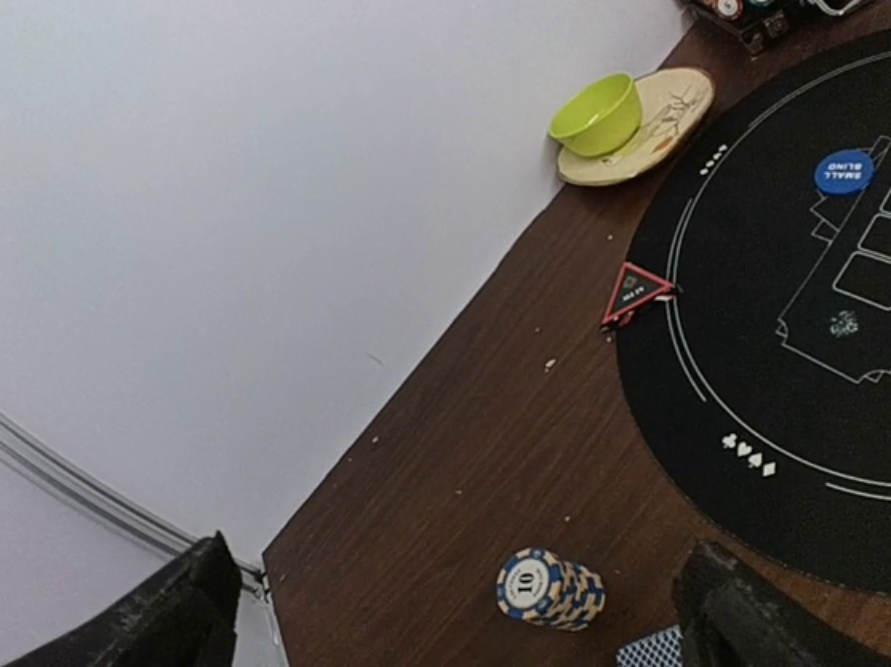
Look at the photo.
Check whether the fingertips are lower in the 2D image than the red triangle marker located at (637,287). Yes
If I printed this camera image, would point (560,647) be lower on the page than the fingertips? Yes
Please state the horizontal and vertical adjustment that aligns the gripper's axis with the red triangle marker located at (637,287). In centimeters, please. Right by 14.0 centimeters; down by 6.9 centimeters
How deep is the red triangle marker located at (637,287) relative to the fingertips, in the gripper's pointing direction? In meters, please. 0.306 meters
